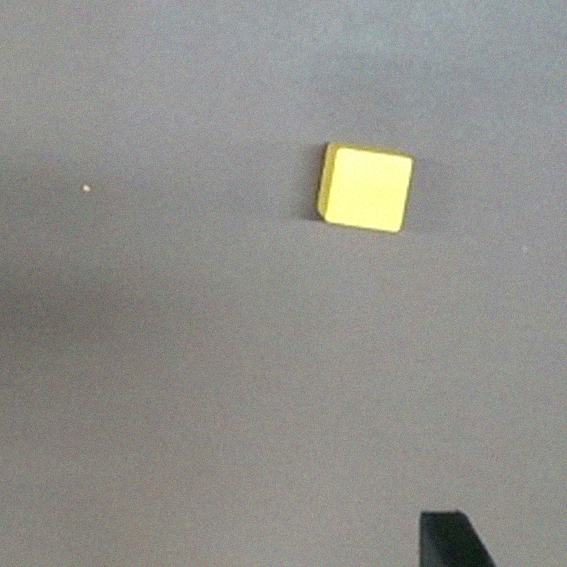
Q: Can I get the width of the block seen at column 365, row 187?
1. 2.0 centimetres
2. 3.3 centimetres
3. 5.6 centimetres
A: 3
